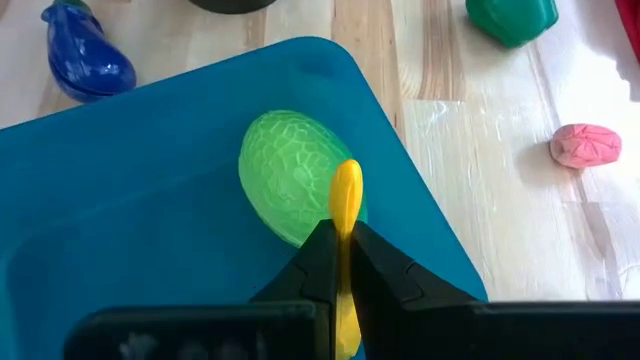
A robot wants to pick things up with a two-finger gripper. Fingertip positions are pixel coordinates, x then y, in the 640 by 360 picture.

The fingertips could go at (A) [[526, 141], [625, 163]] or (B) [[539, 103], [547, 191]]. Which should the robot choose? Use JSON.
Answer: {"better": "A", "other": "slips"}

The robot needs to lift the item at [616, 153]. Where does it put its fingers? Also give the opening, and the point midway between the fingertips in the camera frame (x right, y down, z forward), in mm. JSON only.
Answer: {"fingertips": [[572, 121], [578, 186]], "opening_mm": 44, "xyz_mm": [152, -16, 190]}

